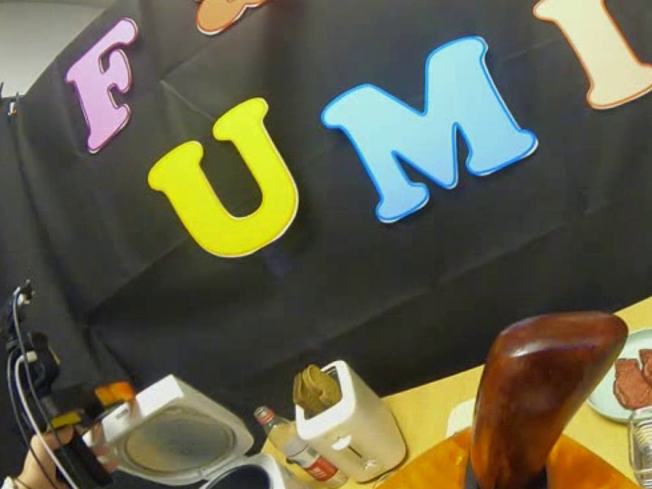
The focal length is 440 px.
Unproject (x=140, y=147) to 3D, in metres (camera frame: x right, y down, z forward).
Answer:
(-0.467, -0.249, 0.939)

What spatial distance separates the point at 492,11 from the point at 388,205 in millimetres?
503

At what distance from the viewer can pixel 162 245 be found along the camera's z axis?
0.969m

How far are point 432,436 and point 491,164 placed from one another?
596 mm

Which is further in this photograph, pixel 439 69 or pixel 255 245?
pixel 255 245

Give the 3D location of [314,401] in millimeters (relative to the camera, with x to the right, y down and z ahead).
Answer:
(-38, 294, 683)

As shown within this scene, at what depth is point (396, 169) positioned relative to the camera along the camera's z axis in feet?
2.712

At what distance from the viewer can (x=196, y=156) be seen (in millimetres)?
898

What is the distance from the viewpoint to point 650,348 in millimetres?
489

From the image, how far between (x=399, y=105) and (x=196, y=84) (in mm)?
463

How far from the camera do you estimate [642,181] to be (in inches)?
25.78

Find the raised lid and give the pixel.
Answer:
(178, 436)

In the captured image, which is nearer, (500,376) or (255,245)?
(500,376)

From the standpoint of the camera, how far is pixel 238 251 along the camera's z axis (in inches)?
36.61

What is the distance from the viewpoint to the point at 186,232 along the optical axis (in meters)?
0.949

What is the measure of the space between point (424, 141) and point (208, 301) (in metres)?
0.624

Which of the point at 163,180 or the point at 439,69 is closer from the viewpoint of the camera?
the point at 439,69

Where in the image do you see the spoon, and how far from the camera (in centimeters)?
[538, 396], 7.2 centimeters

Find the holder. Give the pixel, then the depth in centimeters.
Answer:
[351, 423], 61.8 centimeters

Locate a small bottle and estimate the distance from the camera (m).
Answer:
(298, 449), 0.657 m

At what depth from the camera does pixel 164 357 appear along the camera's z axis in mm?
1030
